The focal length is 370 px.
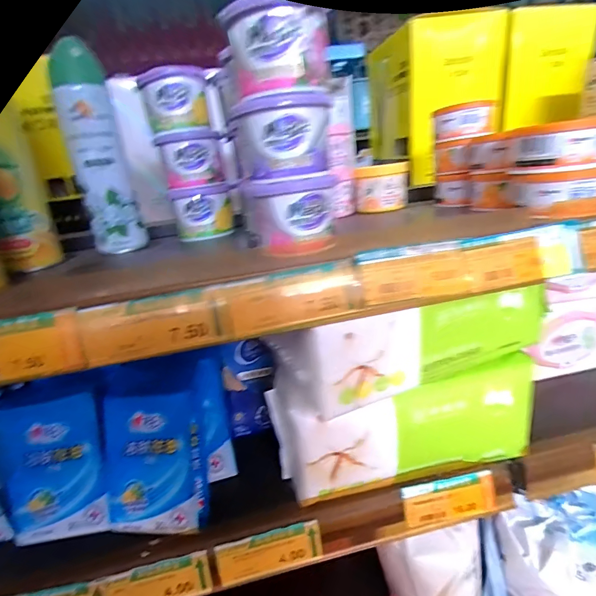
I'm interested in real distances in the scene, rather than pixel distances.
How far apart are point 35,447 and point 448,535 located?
0.420 m

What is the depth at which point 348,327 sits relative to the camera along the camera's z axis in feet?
0.849

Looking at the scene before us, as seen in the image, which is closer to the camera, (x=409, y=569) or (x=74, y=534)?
(x=74, y=534)

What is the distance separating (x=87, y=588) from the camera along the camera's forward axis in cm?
29.3

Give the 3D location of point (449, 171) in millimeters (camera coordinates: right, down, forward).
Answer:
(174, -146, 426)

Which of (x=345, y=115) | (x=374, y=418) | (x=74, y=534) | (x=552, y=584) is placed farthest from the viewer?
(x=345, y=115)

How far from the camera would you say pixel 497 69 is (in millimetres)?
555

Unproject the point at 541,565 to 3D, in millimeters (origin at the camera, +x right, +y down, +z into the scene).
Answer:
(266, 292, 405)

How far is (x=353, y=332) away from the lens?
0.260 m

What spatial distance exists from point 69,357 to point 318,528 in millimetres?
248

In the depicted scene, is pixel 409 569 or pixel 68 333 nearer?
pixel 68 333

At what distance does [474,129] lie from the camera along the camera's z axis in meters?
0.406

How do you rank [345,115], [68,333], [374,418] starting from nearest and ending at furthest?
[68,333]
[374,418]
[345,115]

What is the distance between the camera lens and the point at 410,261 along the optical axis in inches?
10.30

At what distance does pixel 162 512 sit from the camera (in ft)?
1.059

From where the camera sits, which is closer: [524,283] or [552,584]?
[524,283]

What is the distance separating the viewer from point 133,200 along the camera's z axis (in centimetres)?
39.8

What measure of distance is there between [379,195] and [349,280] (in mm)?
221

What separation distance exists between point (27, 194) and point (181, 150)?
0.147 m

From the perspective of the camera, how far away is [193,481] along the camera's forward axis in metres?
0.322

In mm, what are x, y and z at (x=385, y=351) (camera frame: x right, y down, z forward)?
(65, 39, 275)

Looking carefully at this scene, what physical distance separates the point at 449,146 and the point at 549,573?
1.570 feet

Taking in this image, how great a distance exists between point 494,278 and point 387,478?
195 mm
